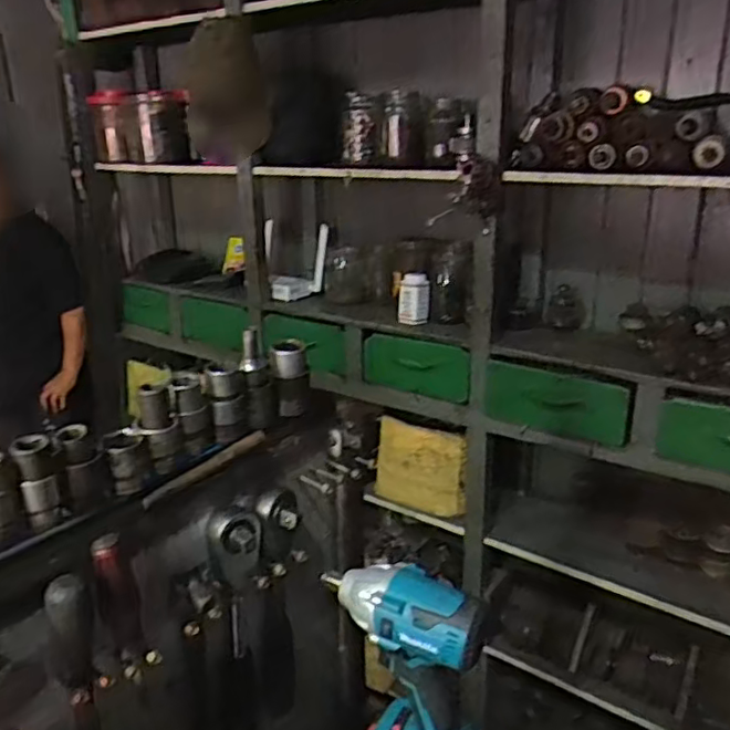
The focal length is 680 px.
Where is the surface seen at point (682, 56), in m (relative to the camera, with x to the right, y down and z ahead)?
(0.586, -0.568, 1.247)

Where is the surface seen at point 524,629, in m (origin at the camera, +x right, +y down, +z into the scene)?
(0.372, 0.617, 1.575)

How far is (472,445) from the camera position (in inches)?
56.99

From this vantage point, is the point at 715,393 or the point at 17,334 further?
the point at 17,334

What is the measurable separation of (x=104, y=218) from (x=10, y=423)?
0.83 meters

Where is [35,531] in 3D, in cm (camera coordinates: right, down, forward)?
(-20.7, 10.5, 42.5)

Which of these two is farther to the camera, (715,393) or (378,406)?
(378,406)

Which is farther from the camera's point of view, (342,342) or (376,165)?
(342,342)

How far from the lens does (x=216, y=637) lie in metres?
0.55

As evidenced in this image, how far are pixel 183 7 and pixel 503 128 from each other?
87.9cm

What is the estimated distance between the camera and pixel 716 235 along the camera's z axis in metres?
1.31

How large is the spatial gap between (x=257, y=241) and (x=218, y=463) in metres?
1.23

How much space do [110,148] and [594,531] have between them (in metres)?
1.64

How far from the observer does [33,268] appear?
88.05 inches

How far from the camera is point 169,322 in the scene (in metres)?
1.94

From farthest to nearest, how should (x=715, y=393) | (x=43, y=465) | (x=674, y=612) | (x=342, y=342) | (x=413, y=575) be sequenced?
(x=342, y=342)
(x=674, y=612)
(x=715, y=393)
(x=413, y=575)
(x=43, y=465)

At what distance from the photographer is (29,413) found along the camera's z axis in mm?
2310

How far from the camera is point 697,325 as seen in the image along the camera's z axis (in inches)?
49.88

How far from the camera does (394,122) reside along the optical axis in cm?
138.2

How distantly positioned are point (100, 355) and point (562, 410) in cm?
153.5

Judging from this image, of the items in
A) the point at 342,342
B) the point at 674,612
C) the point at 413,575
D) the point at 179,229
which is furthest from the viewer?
the point at 179,229

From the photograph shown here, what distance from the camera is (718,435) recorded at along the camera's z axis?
108.8 cm

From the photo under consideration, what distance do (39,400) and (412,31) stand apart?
1.68m
